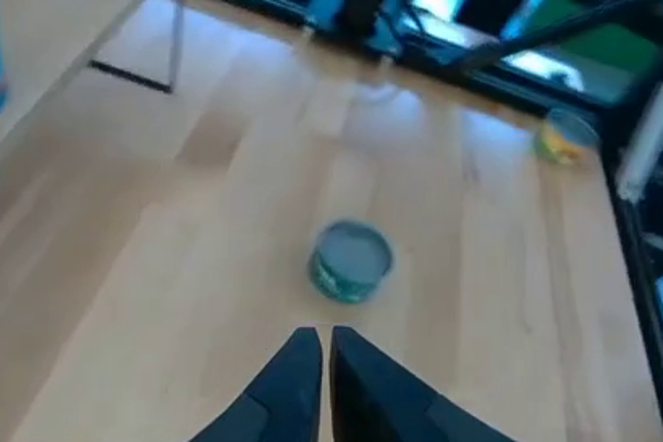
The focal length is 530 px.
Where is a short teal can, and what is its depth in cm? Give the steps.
Position in the image: (351, 261)
Edges: (317, 239), (380, 284)
Apparent size = sqrt((380 - 317)^2 + (284 - 239)^2) = 77 px
Real size: about 6.3 cm
Distance from the camera = focal length * real size / apparent size = 530 * 6.3 / 77 = 43.4 cm
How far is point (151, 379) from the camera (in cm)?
35.6
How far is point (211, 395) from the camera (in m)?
0.359
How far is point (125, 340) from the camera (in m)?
0.369
